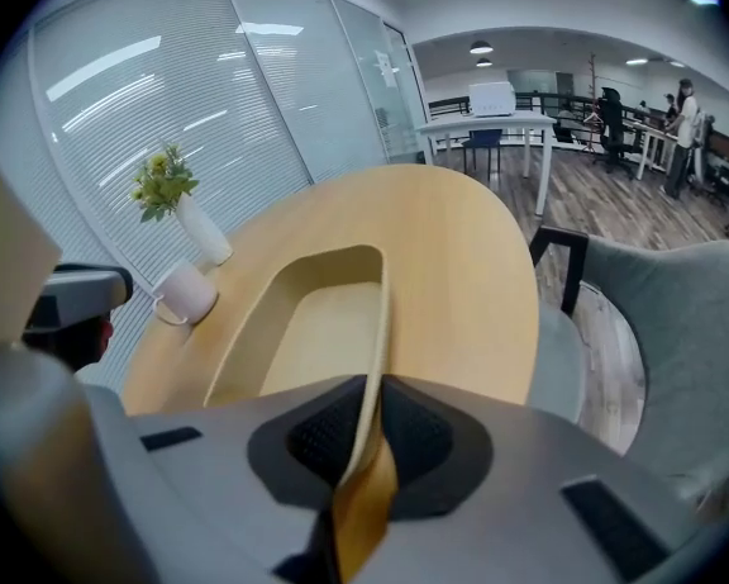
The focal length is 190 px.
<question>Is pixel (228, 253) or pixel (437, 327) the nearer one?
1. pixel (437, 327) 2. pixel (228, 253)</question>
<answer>1.</answer>
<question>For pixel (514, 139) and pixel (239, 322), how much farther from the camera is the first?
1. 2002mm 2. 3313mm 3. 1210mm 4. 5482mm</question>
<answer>1.</answer>
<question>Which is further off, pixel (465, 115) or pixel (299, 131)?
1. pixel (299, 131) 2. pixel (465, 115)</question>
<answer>2.</answer>
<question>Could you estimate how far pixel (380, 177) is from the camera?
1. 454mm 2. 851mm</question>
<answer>1.</answer>
